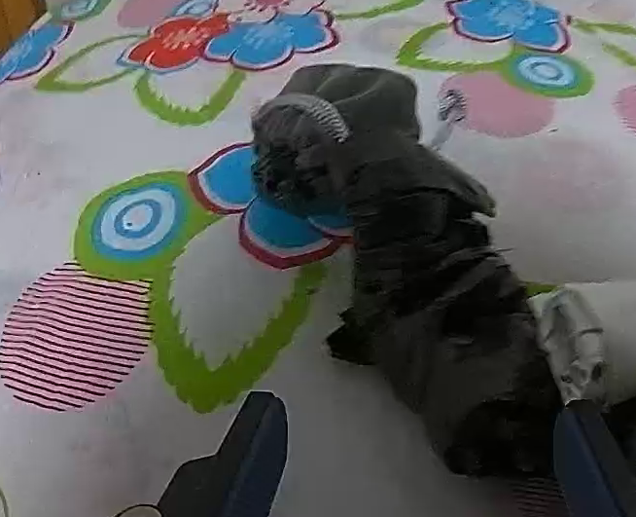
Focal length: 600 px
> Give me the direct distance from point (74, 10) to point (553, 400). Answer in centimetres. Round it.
Straight line: 40 cm.
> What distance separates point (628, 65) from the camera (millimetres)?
About 278 mm from the camera.
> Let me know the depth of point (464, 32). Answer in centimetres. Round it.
I'd estimate 31 cm.
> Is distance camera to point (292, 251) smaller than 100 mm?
Nope
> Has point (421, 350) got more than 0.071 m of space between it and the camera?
Yep
